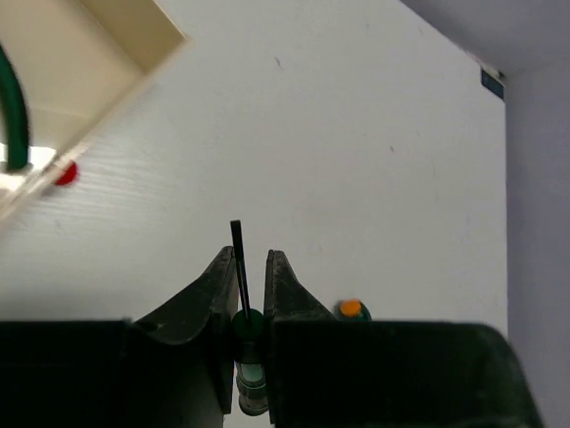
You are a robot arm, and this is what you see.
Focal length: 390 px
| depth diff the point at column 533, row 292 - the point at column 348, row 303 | 0.330 m. |
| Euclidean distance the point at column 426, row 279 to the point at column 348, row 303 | 0.190 m. |
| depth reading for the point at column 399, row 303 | 0.513 m. |
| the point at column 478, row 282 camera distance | 0.670 m. |
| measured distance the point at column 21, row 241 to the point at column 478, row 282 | 0.669 m. |
